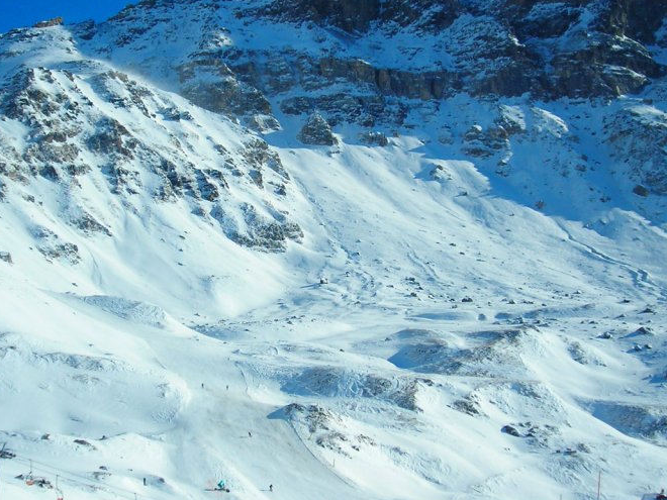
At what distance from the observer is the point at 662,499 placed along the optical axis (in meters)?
21.7

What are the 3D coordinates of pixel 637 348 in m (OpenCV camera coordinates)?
(25.66, 8.38, 62.98)

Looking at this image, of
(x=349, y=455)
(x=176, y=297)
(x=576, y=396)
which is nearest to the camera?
(x=349, y=455)

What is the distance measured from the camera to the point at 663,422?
48.5 metres

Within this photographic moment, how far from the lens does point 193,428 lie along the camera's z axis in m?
37.0

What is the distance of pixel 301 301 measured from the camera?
7860 centimetres

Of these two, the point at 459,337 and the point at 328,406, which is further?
the point at 459,337

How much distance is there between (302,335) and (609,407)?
2478 centimetres

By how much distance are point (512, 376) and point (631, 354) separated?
15725 mm

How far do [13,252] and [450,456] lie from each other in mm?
47042

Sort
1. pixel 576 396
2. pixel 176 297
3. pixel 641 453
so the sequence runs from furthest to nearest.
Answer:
pixel 176 297 → pixel 576 396 → pixel 641 453

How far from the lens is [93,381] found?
1558 inches

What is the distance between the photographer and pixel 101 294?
6879 centimetres

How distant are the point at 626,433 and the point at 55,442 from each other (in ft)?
115

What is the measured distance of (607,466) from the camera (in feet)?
135

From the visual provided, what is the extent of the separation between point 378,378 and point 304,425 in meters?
9.70

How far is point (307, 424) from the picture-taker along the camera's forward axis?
3842 cm

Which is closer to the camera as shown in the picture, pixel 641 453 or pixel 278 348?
pixel 641 453

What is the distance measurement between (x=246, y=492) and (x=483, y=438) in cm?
1702

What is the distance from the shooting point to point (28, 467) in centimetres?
2938

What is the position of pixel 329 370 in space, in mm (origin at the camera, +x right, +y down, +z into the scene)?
(-224, 7733, 47743)

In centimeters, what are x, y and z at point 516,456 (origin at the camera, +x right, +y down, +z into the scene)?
(1032, 1160, 4187)

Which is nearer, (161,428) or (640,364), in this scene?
(161,428)
